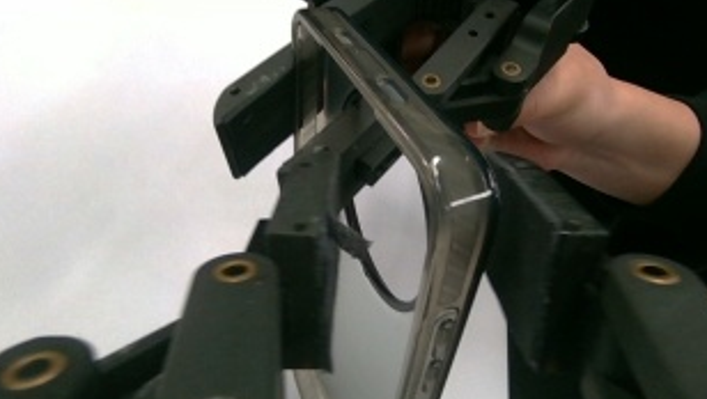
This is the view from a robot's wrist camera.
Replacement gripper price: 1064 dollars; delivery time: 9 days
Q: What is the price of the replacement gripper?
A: 1064 dollars
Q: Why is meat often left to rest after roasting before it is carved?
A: Resting helps the meat keep more of its juices when it is cut.
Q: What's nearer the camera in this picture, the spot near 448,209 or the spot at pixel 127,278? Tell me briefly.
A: The spot near 448,209 sits closer.
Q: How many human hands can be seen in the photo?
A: One
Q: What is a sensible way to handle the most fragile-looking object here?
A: Gently, without squeezing or dropping it
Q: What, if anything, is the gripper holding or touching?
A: It is holding a flat, phone-like object with a shiny metallic frame.
